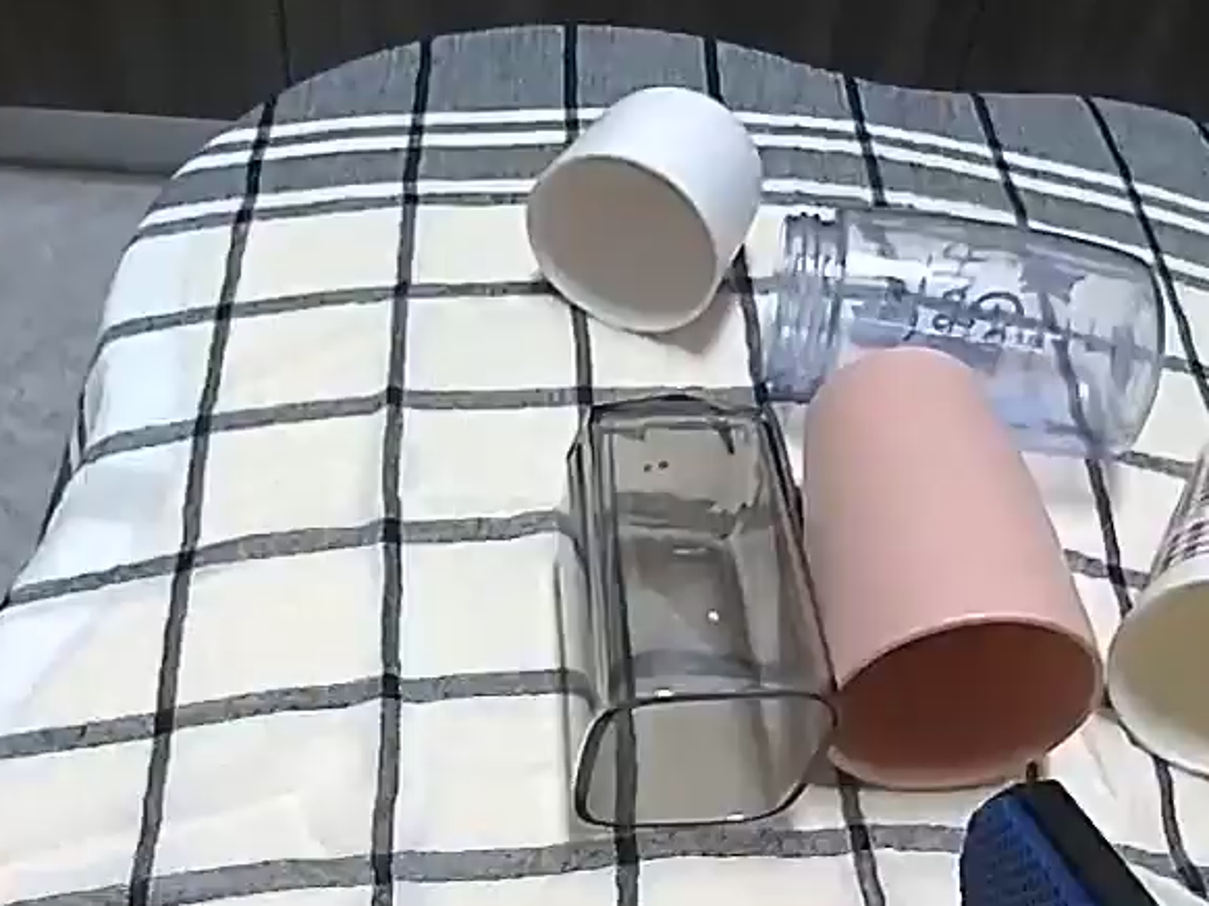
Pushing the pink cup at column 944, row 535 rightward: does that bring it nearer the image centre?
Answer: no
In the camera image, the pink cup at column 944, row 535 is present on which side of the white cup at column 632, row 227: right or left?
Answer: right
